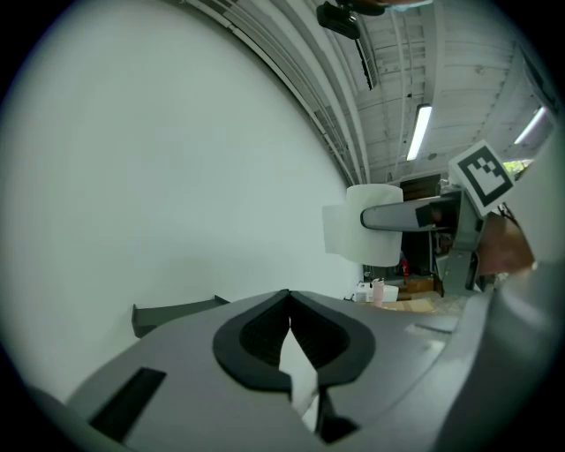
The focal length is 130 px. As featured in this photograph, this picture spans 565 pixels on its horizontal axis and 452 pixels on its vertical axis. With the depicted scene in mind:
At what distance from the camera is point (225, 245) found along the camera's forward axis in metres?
0.323

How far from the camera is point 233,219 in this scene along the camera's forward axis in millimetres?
354

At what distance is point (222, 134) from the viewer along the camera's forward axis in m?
0.353

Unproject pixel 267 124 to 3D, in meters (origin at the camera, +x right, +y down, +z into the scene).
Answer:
(-0.082, -0.507, 0.568)

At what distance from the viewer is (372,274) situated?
9.572 feet

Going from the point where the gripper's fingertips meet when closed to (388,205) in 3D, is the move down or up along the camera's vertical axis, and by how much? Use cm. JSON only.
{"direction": "up", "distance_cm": 7.7}

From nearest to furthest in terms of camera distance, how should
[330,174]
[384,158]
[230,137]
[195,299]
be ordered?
[195,299], [230,137], [330,174], [384,158]

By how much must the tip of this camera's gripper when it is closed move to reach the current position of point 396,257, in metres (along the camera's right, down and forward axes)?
(0.153, -0.008, 0.044)

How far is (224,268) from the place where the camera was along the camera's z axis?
1.015 ft

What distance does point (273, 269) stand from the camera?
0.450 m

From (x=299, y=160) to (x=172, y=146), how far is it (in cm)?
71.4

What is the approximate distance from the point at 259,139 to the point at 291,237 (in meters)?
0.449

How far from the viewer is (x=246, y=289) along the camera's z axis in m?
0.350

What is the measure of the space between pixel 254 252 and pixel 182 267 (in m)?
0.207

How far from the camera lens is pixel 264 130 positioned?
54.0 cm

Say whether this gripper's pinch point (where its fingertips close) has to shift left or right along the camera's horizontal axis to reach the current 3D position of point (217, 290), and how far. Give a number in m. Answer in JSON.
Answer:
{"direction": "left", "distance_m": 0.166}

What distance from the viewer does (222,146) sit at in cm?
34.7

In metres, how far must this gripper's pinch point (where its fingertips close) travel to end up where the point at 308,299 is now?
0.024

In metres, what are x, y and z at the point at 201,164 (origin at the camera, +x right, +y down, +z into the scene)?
(-0.209, -0.156, 0.293)

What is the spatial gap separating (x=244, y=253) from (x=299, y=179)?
1.806ft

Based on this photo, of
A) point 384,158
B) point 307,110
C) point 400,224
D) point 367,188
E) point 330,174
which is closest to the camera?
point 400,224

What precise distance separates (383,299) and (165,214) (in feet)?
8.017

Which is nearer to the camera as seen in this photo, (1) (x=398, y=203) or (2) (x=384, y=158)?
(1) (x=398, y=203)

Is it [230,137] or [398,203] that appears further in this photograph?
[230,137]

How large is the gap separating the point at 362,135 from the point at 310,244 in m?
1.639

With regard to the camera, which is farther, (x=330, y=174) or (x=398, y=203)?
(x=330, y=174)

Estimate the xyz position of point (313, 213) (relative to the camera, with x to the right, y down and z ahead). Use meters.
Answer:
(0.193, -0.078, 0.830)
